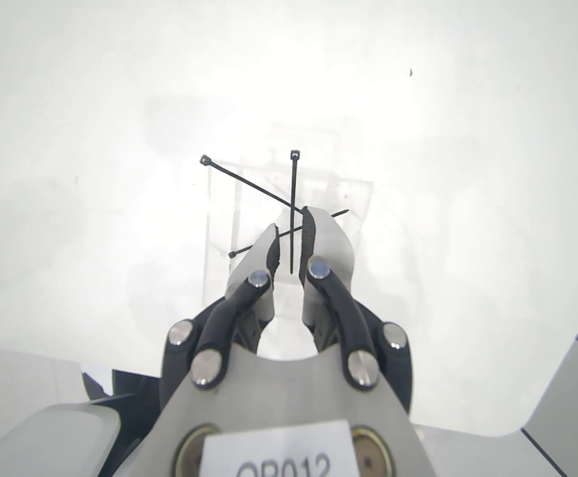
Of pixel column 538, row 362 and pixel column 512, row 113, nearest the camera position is pixel column 512, row 113.
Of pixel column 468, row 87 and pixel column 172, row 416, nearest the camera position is pixel column 172, row 416.
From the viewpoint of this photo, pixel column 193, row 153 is 0.15m away.
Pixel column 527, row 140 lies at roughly 0.14m from the camera.
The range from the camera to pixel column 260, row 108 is 0.14m.
